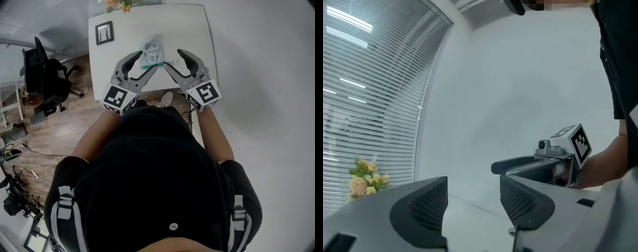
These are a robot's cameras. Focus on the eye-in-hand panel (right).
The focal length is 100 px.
closer: the point at (482, 124) or the point at (393, 94) - The point at (393, 94).
the point at (436, 161) z-depth - 58.2cm.
measured depth of the point at (504, 145) - 56.5cm.
estimated depth of the point at (512, 86) - 60.9cm.
lens-to-point at (469, 176) distance - 63.3cm.
range to the point at (449, 136) - 69.0cm.
